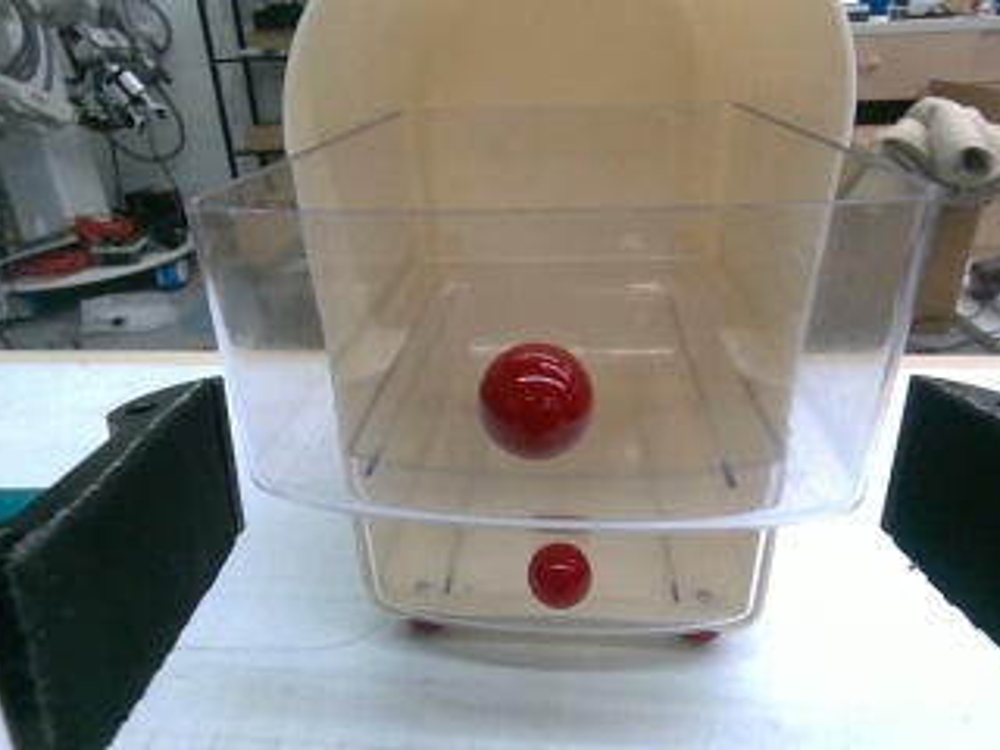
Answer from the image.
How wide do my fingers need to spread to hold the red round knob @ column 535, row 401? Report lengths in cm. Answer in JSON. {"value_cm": 1.6}
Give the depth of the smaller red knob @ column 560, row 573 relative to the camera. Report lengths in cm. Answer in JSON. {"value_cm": 17.9}
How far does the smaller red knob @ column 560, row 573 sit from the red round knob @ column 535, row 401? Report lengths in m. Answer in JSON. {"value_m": 0.096}
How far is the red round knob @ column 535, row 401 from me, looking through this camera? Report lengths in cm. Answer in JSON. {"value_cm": 9.7}
